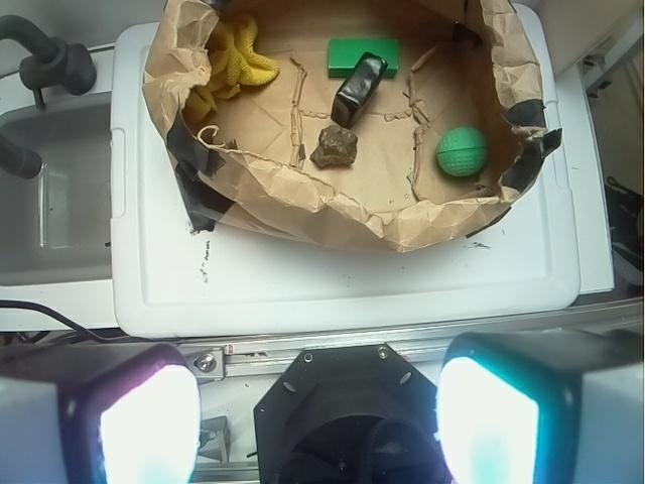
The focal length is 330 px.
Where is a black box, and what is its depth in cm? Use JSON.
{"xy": [358, 88], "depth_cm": 26.3}
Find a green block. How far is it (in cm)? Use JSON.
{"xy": [346, 50], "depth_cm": 28.8}
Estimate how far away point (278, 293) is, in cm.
28.4
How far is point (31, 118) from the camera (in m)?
0.309
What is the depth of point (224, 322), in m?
0.283
